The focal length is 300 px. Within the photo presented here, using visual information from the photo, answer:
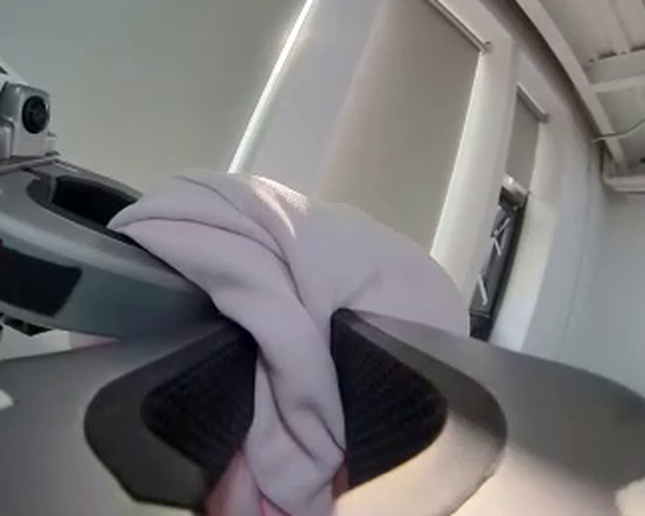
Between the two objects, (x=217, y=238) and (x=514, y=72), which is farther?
(x=514, y=72)

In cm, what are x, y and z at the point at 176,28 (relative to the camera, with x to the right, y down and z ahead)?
(-46.7, -69.3, 69.4)

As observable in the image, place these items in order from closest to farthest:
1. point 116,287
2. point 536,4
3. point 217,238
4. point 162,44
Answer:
point 116,287 → point 217,238 → point 162,44 → point 536,4

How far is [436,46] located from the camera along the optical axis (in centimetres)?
120.9

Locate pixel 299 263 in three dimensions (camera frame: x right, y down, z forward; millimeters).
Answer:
(-8, 2, 107)

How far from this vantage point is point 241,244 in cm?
10.3

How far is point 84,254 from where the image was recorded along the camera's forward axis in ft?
0.235

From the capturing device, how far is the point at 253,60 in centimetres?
84.6

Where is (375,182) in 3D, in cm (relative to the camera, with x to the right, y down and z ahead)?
(22.0, -30.3, 120.5)

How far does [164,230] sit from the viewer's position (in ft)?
0.324

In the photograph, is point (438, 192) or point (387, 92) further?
point (438, 192)

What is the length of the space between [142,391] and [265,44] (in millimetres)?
1097

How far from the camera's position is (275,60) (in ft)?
2.895

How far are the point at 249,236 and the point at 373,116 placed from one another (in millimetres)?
1188

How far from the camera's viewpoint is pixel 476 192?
1341 millimetres

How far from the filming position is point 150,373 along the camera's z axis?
7.1cm

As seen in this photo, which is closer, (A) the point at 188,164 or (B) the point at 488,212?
(A) the point at 188,164

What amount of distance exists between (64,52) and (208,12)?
18.96 inches

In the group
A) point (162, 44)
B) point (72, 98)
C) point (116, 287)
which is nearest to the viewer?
point (116, 287)

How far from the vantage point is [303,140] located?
84.4 cm

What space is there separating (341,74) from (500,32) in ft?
3.829

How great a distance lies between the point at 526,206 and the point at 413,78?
1.350m

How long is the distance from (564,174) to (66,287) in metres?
2.449
